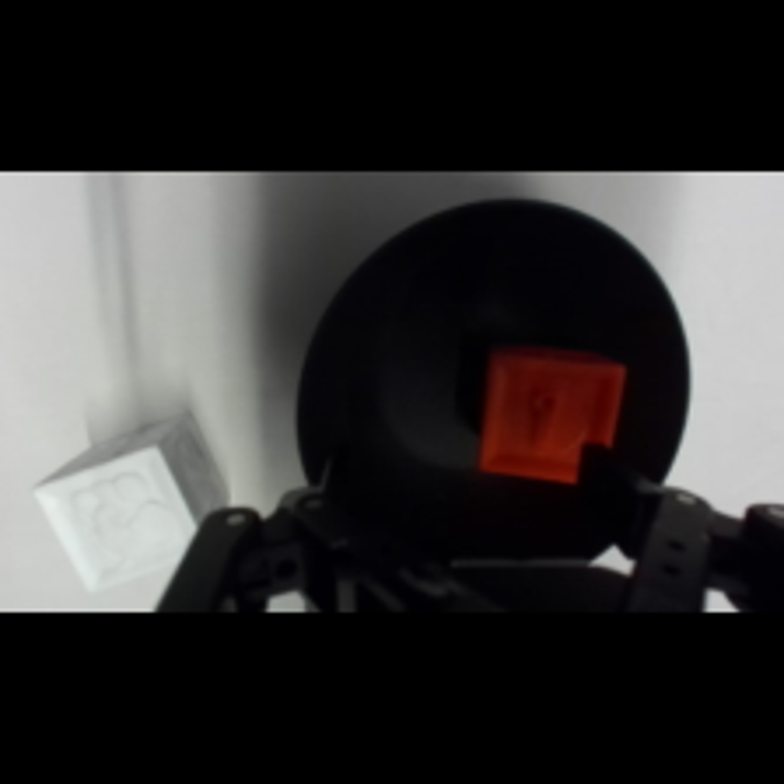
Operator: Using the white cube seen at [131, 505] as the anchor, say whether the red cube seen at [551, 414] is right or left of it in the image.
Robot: Right
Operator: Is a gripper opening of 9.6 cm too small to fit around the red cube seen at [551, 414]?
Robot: No
